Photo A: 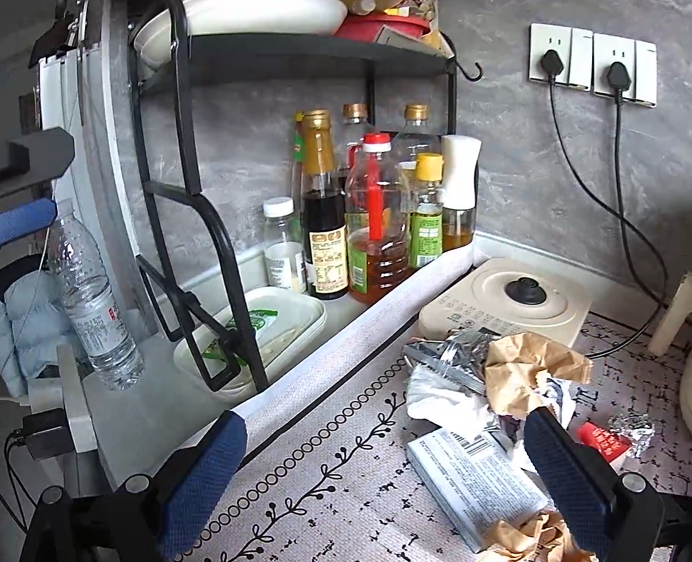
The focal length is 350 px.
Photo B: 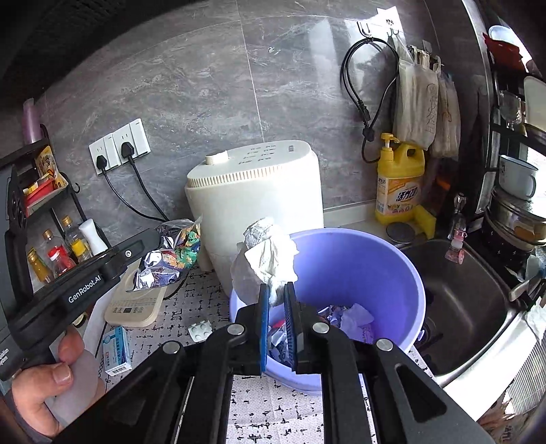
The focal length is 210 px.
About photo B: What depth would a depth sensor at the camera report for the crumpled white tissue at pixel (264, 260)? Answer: 124 millimetres
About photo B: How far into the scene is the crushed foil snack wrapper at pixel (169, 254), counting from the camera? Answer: 170 millimetres
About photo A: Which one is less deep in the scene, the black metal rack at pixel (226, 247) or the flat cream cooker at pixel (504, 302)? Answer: the black metal rack
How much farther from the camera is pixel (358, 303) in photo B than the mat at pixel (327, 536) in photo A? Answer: 78 millimetres
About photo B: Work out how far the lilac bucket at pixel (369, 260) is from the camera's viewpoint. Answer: 248 millimetres
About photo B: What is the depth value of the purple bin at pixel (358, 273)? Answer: 267 millimetres
